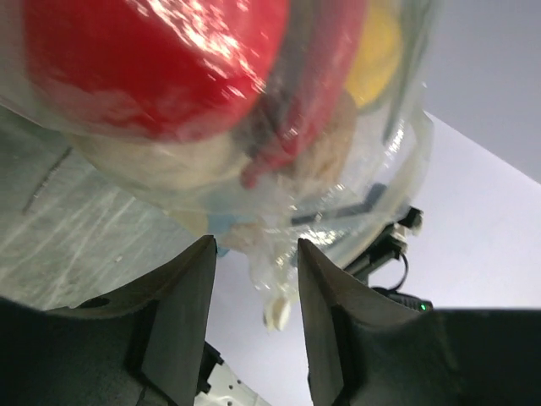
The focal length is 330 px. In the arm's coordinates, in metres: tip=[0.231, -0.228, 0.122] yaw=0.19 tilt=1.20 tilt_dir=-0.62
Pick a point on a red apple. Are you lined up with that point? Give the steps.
Red apple: pixel (100, 46)
Where the gripper would land if lowered vertically: (50, 125)
Gap right in the image ≈ 0.034 m
Gap up in the image ≈ 0.074 m
Image right, in the arm's axes = (cos(yaw), sin(yaw)) = (cos(0.19), sin(0.19)) = (0.982, 0.189)
Image up, in the arm's axes = (-sin(yaw), cos(yaw)) = (-0.189, 0.982)
Move = gap right × image right + gap up × image up = 0.034 × (0.982, 0.189) + 0.074 × (-0.189, 0.982) = (0.019, 0.079) m
Target = tip + move = (0.231, -0.228) + (0.019, 0.079) = (0.250, -0.149) m
Length of the move = √(0.019² + 0.079²) = 0.081 m
Lined up (within 0.02 m)? 0.081 ≥ 0.02, so no
